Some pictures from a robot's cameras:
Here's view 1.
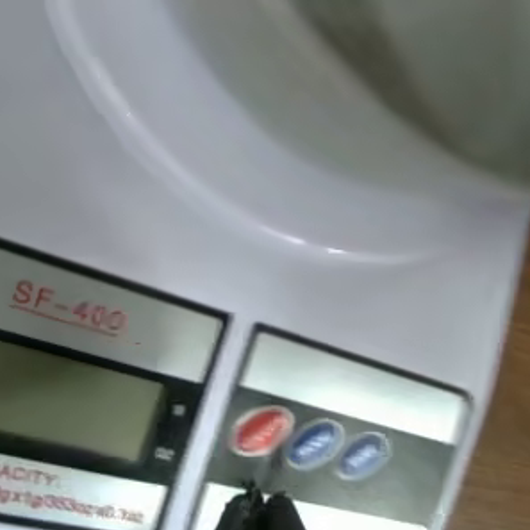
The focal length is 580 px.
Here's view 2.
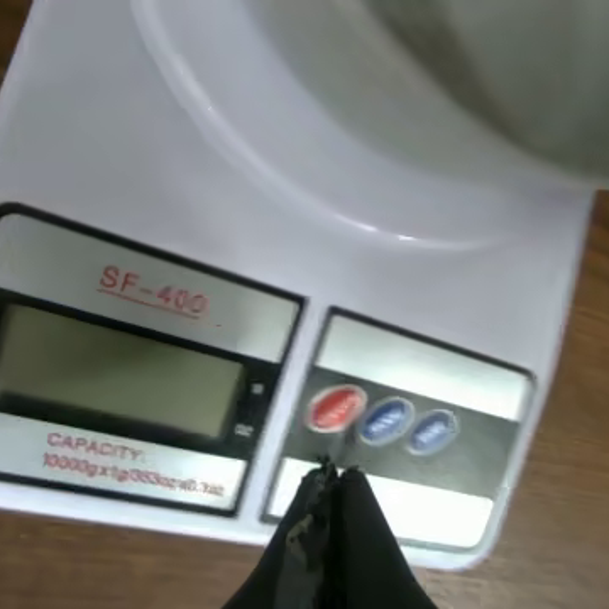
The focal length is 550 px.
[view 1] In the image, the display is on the left.
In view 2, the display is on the left.
